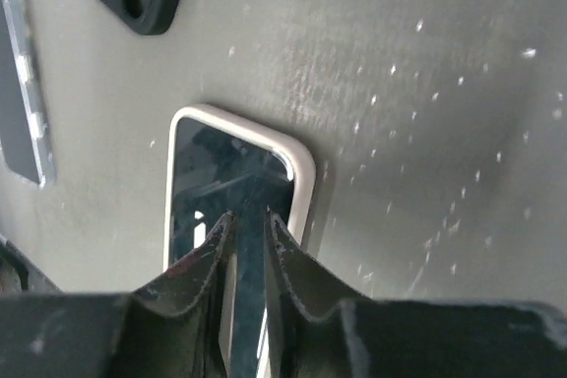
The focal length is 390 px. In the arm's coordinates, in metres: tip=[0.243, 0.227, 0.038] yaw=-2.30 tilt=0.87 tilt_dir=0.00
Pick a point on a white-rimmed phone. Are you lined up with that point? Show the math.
White-rimmed phone: pixel (231, 162)
Where the gripper would land if lowered vertically: (287, 203)
Error right in the image ≈ -0.021 m
Error up in the image ≈ 0.017 m
Image right, in the arm's axes = (cos(yaw), sin(yaw)) = (cos(-2.30), sin(-2.30)) = (-0.666, -0.746)
Image up, in the arm's axes = (-sin(yaw), cos(yaw)) = (0.746, -0.666)
Move = error right × image right + error up × image up = -0.021 × (-0.666, -0.746) + 0.017 × (0.746, -0.666) = (0.027, 0.004) m
Target = tip + move = (0.243, 0.227) + (0.027, 0.004) = (0.270, 0.231) m
Length of the move = √(0.027² + 0.004²) = 0.027 m
Lined up (within 0.02 m)? 0.027 ≥ 0.02, so no
